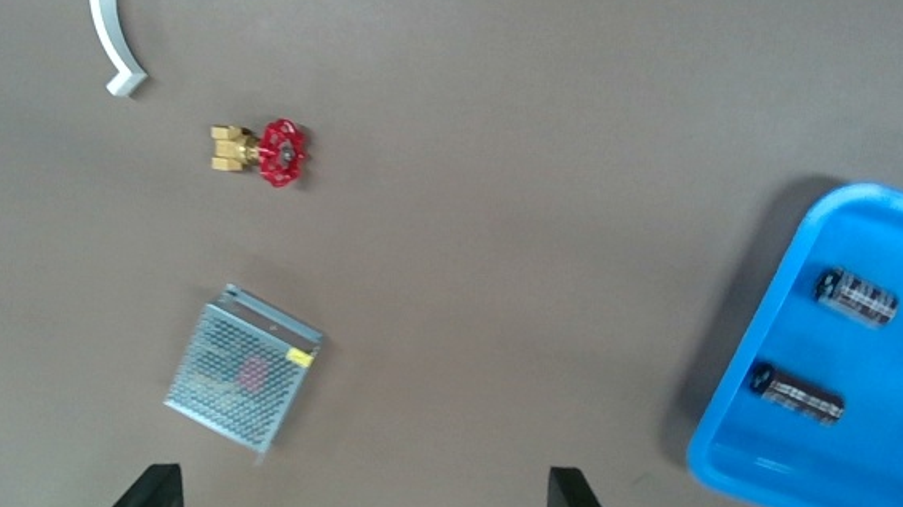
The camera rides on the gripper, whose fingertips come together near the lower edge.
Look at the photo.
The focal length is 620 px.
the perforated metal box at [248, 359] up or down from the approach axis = down
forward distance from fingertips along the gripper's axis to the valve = 31.1 centimeters
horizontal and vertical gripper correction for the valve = left 8.5 centimeters, up 11.9 centimeters
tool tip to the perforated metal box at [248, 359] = 37.6 centimeters
